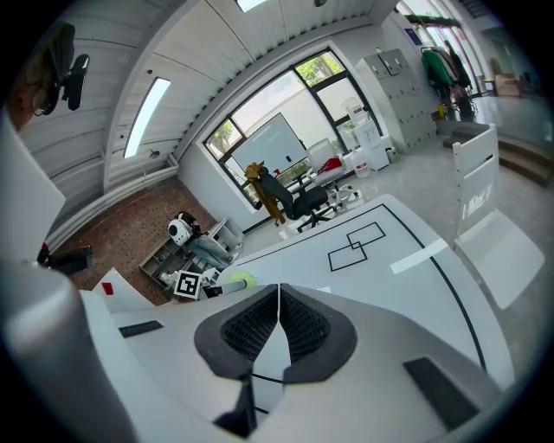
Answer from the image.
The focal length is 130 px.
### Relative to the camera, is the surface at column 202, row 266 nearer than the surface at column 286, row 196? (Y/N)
N

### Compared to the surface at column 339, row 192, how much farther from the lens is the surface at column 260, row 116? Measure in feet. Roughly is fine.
1 foot

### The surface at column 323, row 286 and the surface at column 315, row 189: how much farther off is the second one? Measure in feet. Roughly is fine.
5 feet

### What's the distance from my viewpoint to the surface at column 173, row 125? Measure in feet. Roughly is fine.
6 feet

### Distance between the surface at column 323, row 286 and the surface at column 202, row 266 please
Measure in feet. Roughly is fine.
9 feet

